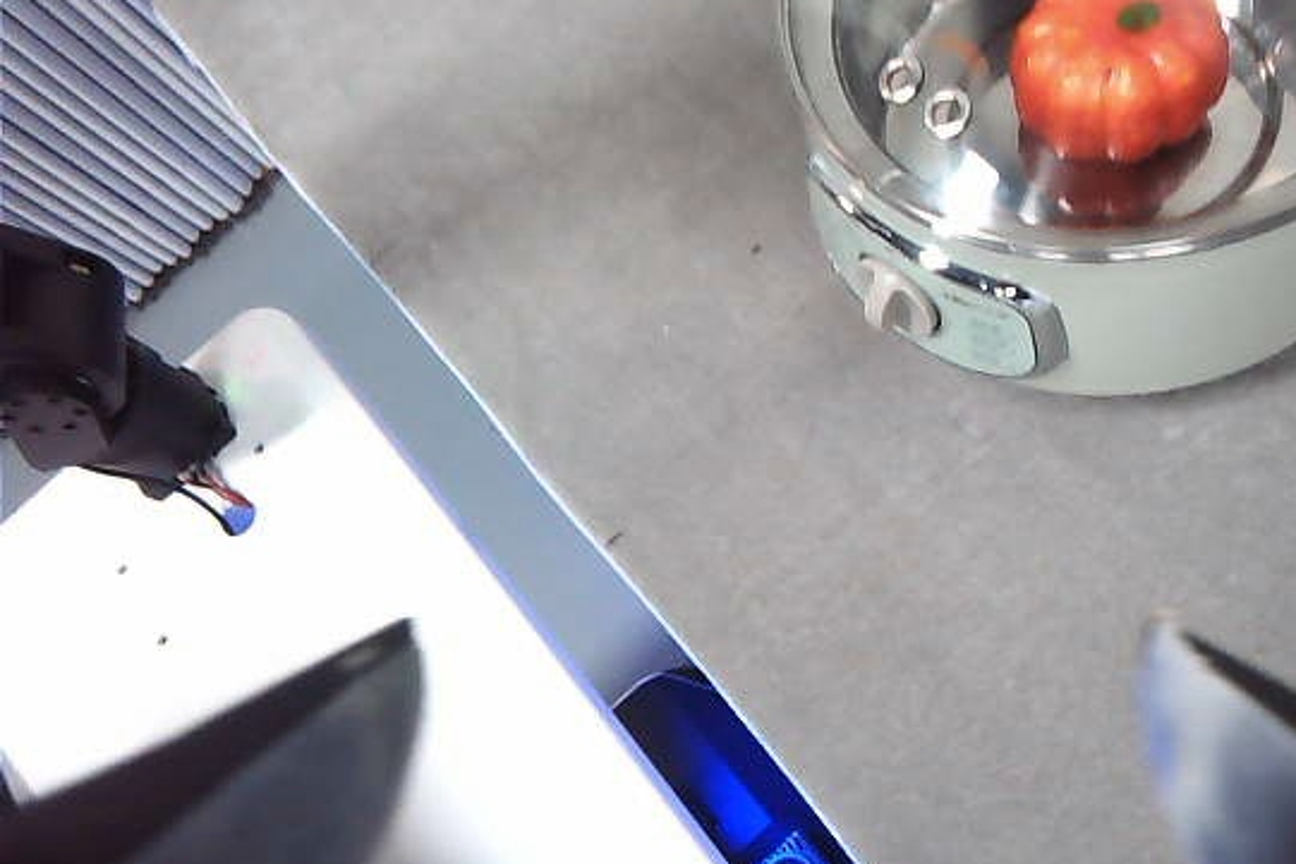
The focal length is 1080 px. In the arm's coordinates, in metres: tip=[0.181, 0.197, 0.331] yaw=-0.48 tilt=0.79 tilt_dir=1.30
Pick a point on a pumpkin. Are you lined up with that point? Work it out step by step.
Pumpkin: at (1117, 63)
Where the gripper would land if lowered straight down: (942, 818)
Gap right in the image ≈ 0.081 m
Gap up in the image ≈ 0.255 m
Image right, in the arm's axes = (cos(yaw), sin(yaw)) = (cos(-0.48), sin(-0.48)) = (0.887, -0.462)
Image up, in the arm's axes = (-sin(yaw), cos(yaw)) = (0.462, 0.887)
Move = gap right × image right + gap up × image up = 0.081 × (0.887, -0.462) + 0.255 × (0.462, 0.887) = (0.190, 0.189) m
New position = tip + move = (0.181, 0.197) + (0.190, 0.189) = (0.371, 0.386) m
Distance to move = √(0.190² + 0.189²) = 0.268 m
Lined up (within 0.02 m)? 0.268 ≥ 0.02, so no
